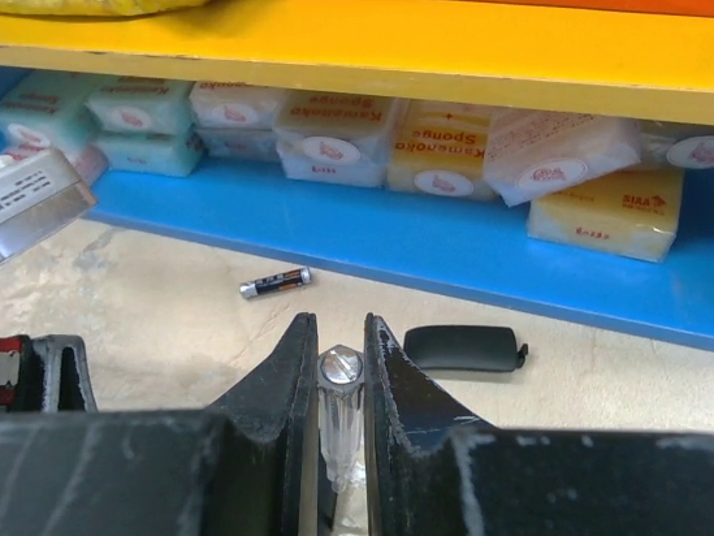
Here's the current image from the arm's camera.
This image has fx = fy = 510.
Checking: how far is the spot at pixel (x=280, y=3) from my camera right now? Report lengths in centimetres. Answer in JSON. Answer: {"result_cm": 22.2}
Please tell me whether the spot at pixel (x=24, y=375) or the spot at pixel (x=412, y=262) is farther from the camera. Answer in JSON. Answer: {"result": "spot at pixel (x=412, y=262)"}
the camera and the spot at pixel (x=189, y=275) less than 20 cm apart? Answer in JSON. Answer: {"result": false}
